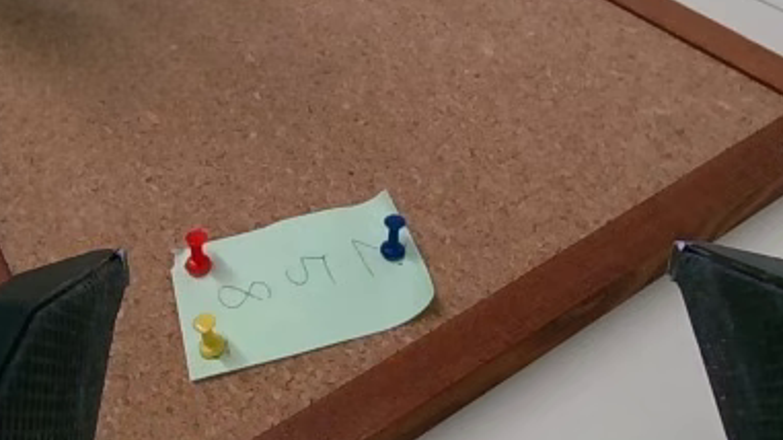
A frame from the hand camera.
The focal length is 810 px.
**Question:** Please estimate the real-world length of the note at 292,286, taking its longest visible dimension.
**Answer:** Based on the photo, the length of the note at 292,286 is estimated at 2.9 inches.

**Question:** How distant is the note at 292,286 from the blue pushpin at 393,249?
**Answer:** The distance from the blue pushpin at 393,249 to the note at 292,286 is 1.3 inches.

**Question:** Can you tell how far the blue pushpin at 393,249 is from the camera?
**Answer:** In camera coordinates, the blue pushpin at 393,249 has a depth of 9.7 inches.

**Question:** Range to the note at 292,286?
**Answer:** Relative to the camera, the note at 292,286 sits at a depth of 9.6 inches.

